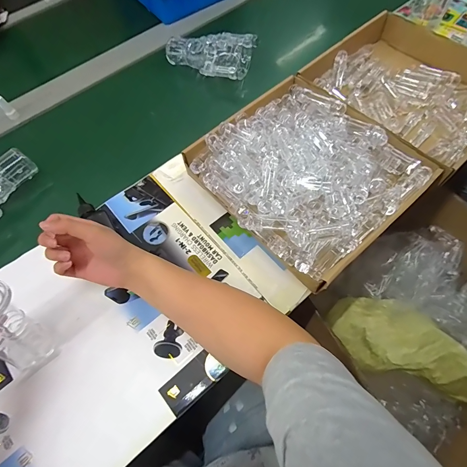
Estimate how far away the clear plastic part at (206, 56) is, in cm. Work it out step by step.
Endpoints: (165, 51), (251, 57)
Physical span ≈ 18.6 cm
Apparent span = √((251 - 165)² + (57 - 51)²) = 86 px
Focal length ≈ 300 px
Depth = focal length × physical span / apparent span = 300 × 18.6 / 86 = 64.9 cm
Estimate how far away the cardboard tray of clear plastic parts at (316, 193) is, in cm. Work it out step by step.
Endpoints: (249, 104), (379, 234)
Physical span ≈ 29.4 cm
Apparent span = √((379 - 249)² + (234 - 104)²) = 184 px
Depth = focal length × physical span / apparent span = 300 × 29.4 / 184 = 47.9 cm
